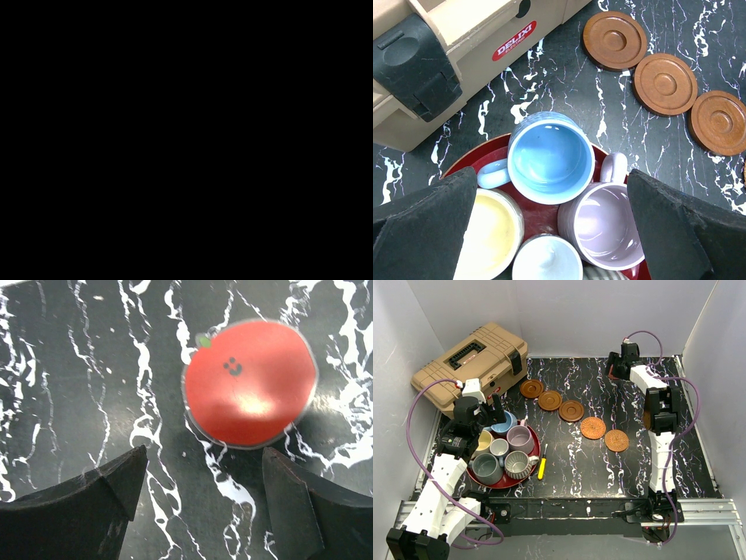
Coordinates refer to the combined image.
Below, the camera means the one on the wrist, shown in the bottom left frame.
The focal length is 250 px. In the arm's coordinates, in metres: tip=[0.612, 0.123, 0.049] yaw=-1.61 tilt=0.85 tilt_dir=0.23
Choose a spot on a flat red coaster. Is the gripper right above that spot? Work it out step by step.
Flat red coaster: pixel (250, 383)
Where the gripper would land: (215, 445)
Offset right in the image ≈ 0.025 m
Offset up in the image ≈ 0.042 m
Image right, in the arm's axes = (cos(yaw), sin(yaw)) = (cos(-1.61), sin(-1.61)) = (-0.039, -0.999)
Image up, in the arm's axes = (-sin(yaw), cos(yaw)) = (0.999, -0.039)
Move = offset right × image right + offset up × image up = 0.025 × (-0.039, -0.999) + 0.042 × (0.999, -0.039) = (0.041, -0.027) m
Goal = tip + move = (0.612, 0.123) + (0.041, -0.027) = (0.653, 0.096) m
Length of the move = √(0.041² + (-0.027)²) = 0.049 m
Lined up (within 0.02 m)? 0.049 ≥ 0.02, so no
